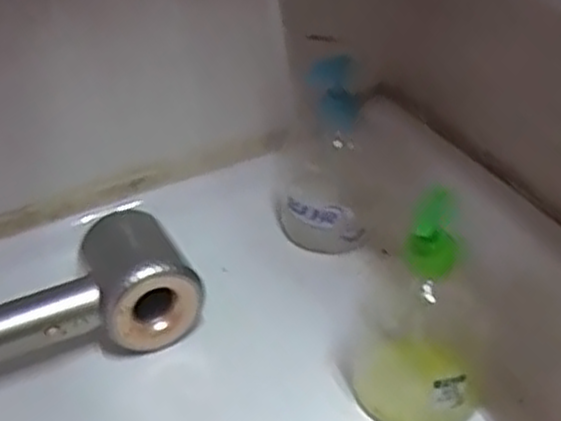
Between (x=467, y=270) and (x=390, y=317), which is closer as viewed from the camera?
(x=390, y=317)

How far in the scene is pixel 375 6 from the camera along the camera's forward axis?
2.171 feet

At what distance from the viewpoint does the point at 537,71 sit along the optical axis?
0.679 metres

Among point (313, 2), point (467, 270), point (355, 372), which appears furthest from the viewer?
point (313, 2)

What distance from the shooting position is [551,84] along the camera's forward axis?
673 mm

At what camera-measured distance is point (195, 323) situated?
0.595 metres

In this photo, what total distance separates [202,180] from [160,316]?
152mm

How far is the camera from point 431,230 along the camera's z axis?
0.443 meters

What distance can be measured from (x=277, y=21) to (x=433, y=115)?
0.162 metres

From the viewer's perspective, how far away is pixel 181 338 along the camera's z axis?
0.594 metres

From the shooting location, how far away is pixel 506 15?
658mm

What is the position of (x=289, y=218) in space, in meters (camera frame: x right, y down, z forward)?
(0.007, 0.007, 0.667)

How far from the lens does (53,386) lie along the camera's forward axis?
0.572 m

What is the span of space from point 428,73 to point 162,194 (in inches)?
9.86

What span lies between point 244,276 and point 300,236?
2.24 inches

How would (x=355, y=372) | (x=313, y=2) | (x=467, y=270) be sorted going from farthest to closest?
1. (x=313, y=2)
2. (x=467, y=270)
3. (x=355, y=372)

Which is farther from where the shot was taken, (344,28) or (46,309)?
(344,28)

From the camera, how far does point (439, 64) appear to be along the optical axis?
0.689m

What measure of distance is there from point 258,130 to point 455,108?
17.4 cm

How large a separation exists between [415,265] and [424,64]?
0.287m

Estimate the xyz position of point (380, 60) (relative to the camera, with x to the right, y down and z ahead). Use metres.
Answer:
(0.084, -0.127, 0.681)

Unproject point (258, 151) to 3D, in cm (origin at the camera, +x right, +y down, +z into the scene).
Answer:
(-2.0, -5.4, 73.0)

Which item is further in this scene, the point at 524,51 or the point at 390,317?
the point at 524,51
